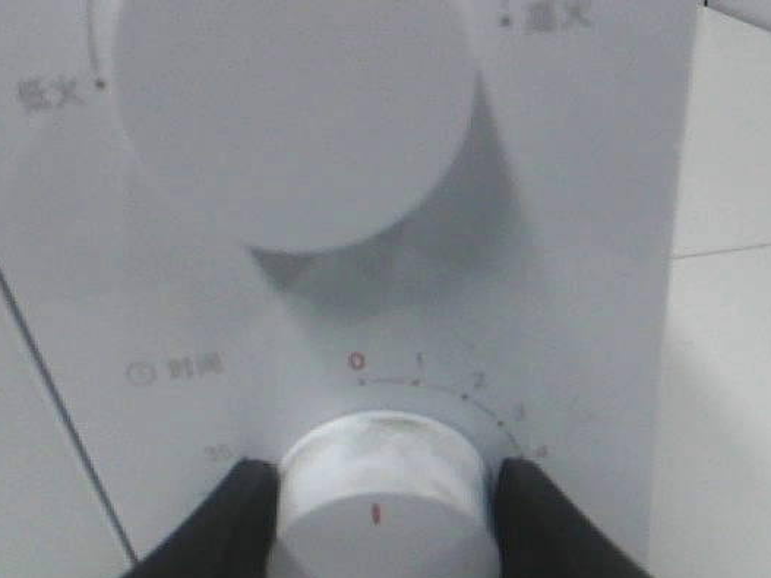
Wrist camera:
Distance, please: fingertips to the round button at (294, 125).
2.8 in.
